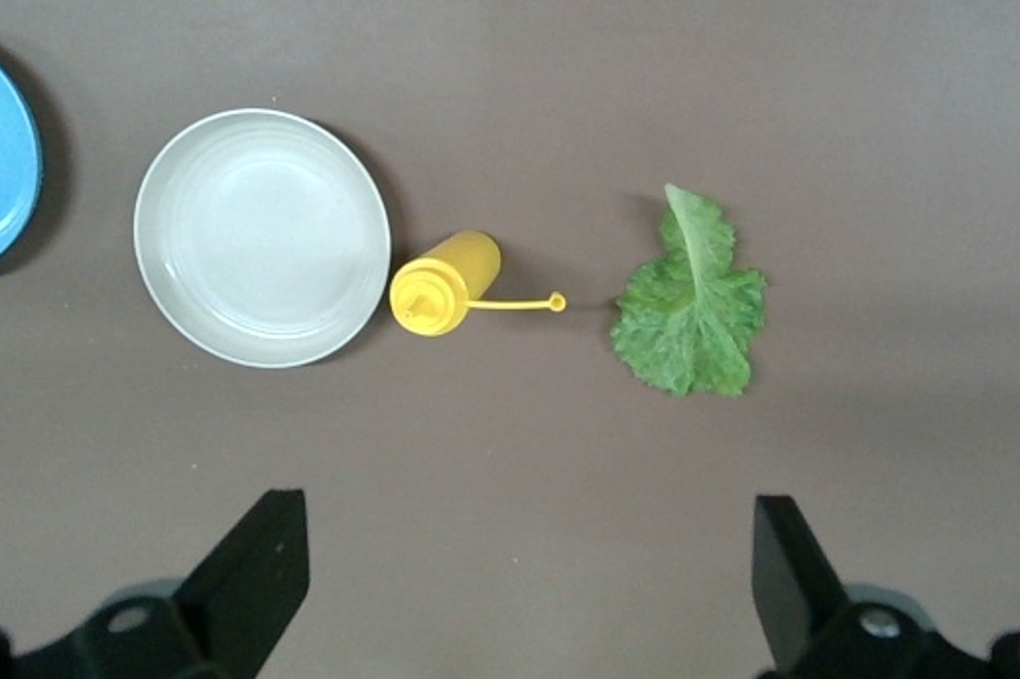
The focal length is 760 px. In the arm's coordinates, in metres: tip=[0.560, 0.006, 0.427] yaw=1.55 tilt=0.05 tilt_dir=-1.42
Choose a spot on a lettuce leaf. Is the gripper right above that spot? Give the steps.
Lettuce leaf: at (694, 311)
Spot straight below the gripper: (594, 244)
Gap right in the picture ≈ 0.075 m
Gap up in the picture ≈ -0.048 m
Picture right, in the arm's axes = (cos(yaw), sin(yaw)) = (cos(1.55), sin(1.55)) = (0.021, 1.000)
Picture up, in the arm's axes = (-sin(yaw), cos(yaw)) = (-1.000, 0.021)
Move = gap right × picture right + gap up × picture up = 0.075 × (0.021, 1.000) + (-0.048) × (-1.000, 0.021) = (0.050, 0.074) m
New position = tip + move = (0.560, 0.006) + (0.050, 0.074) = (0.610, 0.080) m
Distance to move = √(0.050² + 0.074²) = 0.089 m
Lined up (within 0.02 m)? 0.089 ≥ 0.02, so no
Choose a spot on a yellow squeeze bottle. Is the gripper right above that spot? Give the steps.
Yellow squeeze bottle: at (436, 290)
Spot straight below the gripper: (594, 244)
Gap right in the picture ≈ -0.088 m
Gap up in the picture ≈ -0.006 m
Picture right, in the arm's axes = (cos(yaw), sin(yaw)) = (cos(1.55), sin(1.55)) = (0.021, 1.000)
Picture up, in the arm's axes = (-sin(yaw), cos(yaw)) = (-1.000, 0.021)
Move = gap right × picture right + gap up × picture up = -0.088 × (0.021, 1.000) + (-0.006) × (-1.000, 0.021) = (0.004, -0.088) m
New position = tip + move = (0.560, 0.006) + (0.004, -0.088) = (0.564, -0.082) m
Distance to move = √(0.004² + (-0.088)²) = 0.088 m
Lined up (within 0.02 m)? 0.088 ≥ 0.02, so no
